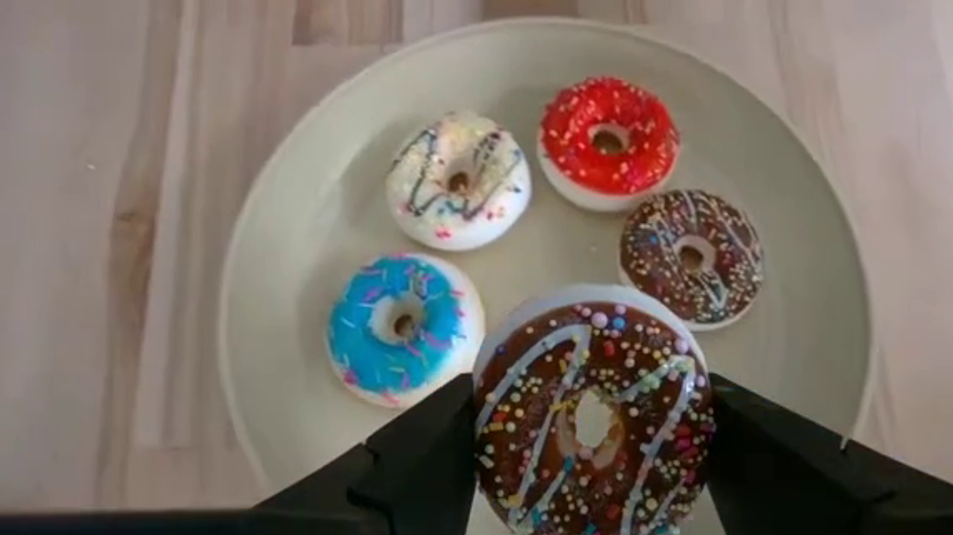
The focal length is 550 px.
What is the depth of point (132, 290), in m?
0.192
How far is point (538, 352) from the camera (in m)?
0.088
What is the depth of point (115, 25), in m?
0.216
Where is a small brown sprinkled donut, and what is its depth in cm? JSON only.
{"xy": [593, 424], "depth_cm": 9.6}
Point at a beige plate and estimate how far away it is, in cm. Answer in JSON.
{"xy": [490, 67], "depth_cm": 19.1}
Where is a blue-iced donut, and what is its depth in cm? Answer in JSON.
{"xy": [405, 332], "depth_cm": 16.5}
